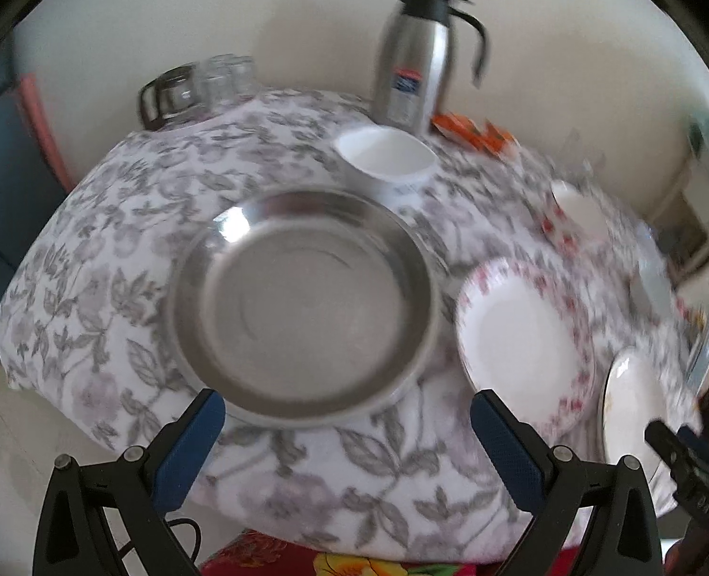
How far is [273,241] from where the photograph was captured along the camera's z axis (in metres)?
0.292

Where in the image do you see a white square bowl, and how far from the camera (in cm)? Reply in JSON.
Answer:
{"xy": [385, 155], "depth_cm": 34.8}

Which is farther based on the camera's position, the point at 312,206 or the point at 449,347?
the point at 312,206

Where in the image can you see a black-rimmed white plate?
(632, 409)

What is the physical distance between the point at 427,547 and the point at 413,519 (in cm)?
3.1

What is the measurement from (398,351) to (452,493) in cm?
13.1

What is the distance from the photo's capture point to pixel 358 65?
1.588 feet

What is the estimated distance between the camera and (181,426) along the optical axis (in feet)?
0.234

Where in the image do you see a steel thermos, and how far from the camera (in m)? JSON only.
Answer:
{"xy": [414, 63], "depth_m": 0.339}

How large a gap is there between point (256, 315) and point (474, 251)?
0.796 ft

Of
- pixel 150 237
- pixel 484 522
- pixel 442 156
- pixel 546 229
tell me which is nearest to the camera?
pixel 484 522

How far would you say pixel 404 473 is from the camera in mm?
189

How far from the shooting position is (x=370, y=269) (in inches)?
11.20

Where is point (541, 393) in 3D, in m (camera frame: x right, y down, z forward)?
(0.183, 0.098, 0.228)

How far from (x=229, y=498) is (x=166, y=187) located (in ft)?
1.256

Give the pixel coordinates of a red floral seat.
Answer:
(347, 575)

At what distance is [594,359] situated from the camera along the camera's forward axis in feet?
0.739

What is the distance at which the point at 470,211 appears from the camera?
0.352 meters

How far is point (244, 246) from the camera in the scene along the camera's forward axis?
0.285 meters

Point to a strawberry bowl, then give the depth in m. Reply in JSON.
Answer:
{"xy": [577, 215], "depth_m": 0.348}

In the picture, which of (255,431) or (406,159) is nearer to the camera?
(255,431)

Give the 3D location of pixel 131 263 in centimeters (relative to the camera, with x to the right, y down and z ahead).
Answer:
(-25.5, -3.3, 26.2)

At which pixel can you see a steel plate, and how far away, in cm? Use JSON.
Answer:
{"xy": [300, 300], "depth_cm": 26.0}
